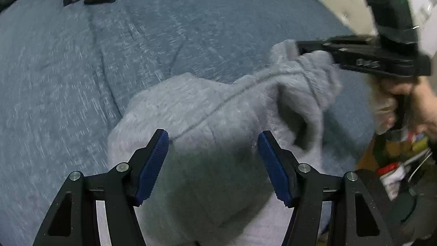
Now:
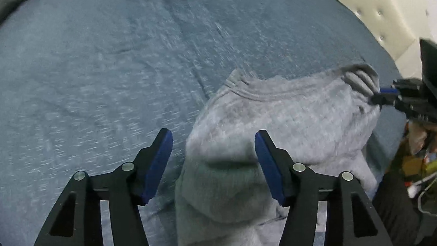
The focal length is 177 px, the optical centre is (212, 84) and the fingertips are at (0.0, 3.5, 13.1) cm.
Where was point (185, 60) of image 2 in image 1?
[90, 69]
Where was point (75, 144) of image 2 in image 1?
[12, 155]
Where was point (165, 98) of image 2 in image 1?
[70, 108]
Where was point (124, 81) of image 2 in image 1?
[42, 96]
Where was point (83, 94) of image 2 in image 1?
[16, 110]
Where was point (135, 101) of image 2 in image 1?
[48, 114]
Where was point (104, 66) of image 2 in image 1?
[30, 83]
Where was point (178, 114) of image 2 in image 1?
[78, 123]
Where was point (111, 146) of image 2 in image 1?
[33, 155]
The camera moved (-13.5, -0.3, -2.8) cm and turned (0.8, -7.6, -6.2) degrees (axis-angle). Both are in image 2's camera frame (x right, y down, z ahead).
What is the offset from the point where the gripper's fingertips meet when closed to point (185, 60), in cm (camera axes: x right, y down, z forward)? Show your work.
Same point in image 1: (90, 69)
Lens distortion: too large to triangulate
Depth ≈ 33.1 cm
Right of the camera ≈ -5.2 cm
Down from the camera ≈ -4.5 cm
From the fingertips = (right, down, depth) − fingertips = (-5.2, -4.5, 33.1) − (0.0, 3.5, 13.1) = (-5.2, -8.0, 20.0) cm
Is that point where the fingertips would close? no
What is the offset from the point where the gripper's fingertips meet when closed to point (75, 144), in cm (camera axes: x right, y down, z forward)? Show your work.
Same point in image 1: (12, 155)
Lens distortion: too large to triangulate
Depth ≈ 19.8 cm
Right of the camera ≈ -21.1 cm
Down from the camera ≈ 9.3 cm
From the fingertips = (right, down, depth) − fingertips = (-21.1, 9.3, 19.8) − (0.0, 3.5, 13.1) = (-21.1, 5.8, 6.7) cm
Is that point where the fingertips would close? no
